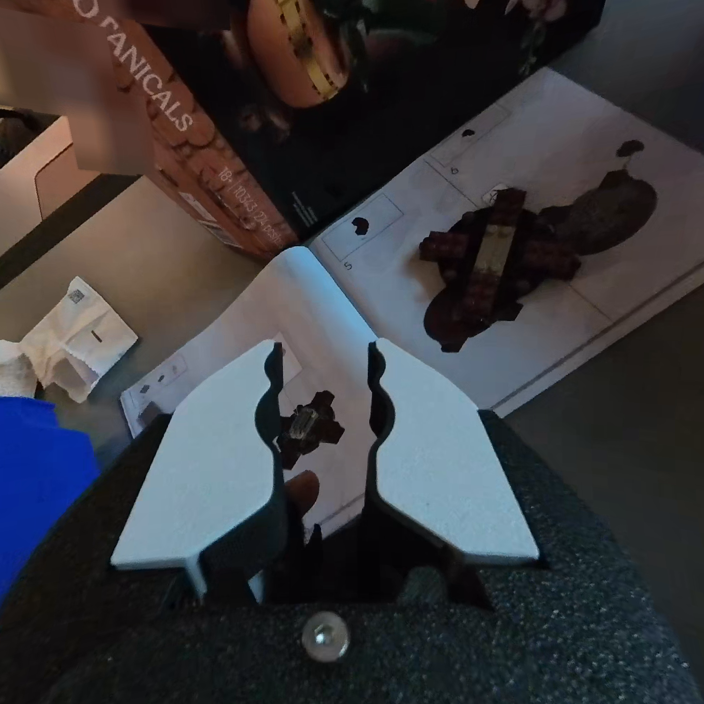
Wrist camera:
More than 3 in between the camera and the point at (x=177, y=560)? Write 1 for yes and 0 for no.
0
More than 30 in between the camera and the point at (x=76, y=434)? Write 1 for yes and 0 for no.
0
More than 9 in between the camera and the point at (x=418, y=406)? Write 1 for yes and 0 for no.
0
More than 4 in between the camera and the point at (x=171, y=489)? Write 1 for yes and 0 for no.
0
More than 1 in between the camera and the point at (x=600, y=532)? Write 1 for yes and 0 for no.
1
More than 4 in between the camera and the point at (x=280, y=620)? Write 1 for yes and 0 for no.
0
